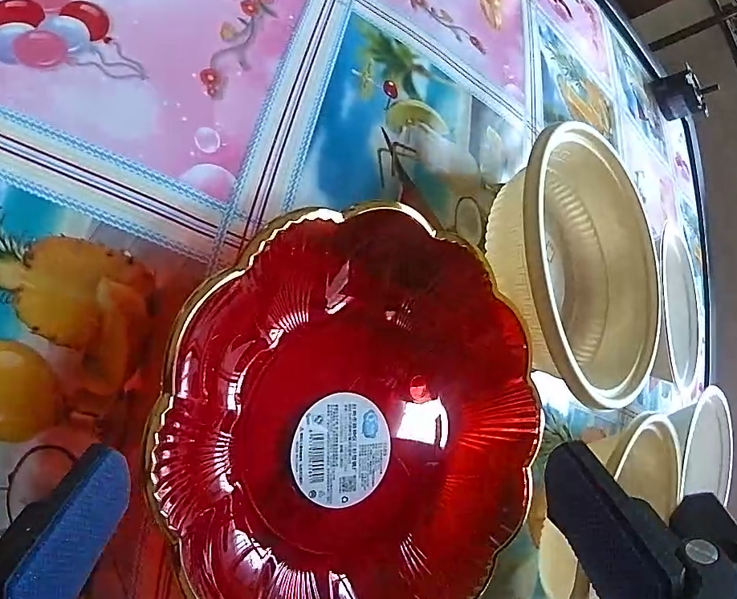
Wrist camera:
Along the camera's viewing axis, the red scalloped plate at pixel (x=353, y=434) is one hundred seventy-nine millimetres out.
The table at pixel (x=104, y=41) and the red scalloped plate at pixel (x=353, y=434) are one hundred sixty-nine millimetres apart.
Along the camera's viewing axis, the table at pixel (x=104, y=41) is one hundred thirty-seven millimetres out.
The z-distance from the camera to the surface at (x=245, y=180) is one hundred sixty-five millimetres.
